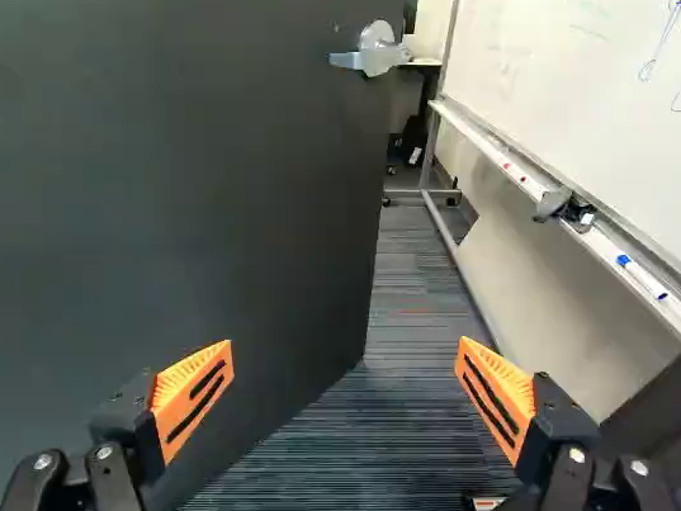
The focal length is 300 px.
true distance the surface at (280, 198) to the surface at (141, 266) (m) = 0.252
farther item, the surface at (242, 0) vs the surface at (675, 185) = surface at (675, 185)
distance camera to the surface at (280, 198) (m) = 0.563
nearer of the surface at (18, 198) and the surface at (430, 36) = surface at (18, 198)
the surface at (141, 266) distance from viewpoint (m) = 0.445
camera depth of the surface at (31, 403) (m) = 0.416
